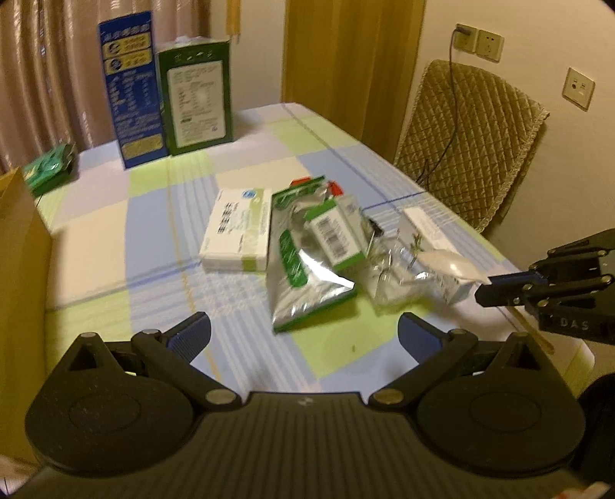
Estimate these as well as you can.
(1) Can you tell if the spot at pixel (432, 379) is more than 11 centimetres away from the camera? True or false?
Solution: false
